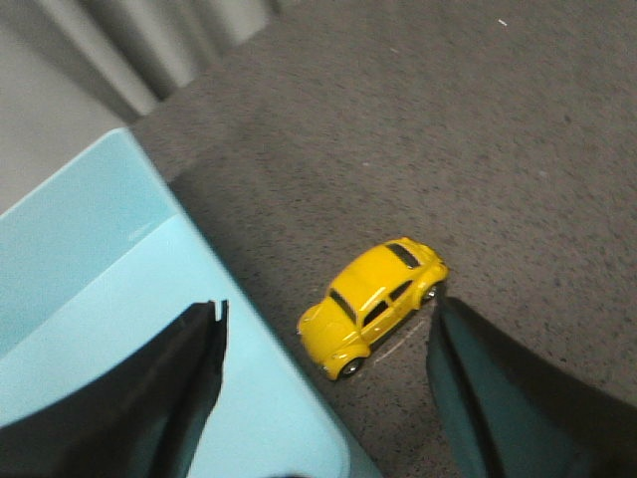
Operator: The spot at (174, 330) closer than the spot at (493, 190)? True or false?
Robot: True
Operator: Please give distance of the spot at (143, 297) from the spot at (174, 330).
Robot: ~0.336m
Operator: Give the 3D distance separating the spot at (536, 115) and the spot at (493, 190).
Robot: ~0.075m
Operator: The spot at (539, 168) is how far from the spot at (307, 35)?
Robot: ~0.322m
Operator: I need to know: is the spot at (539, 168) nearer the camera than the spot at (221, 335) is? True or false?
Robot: False
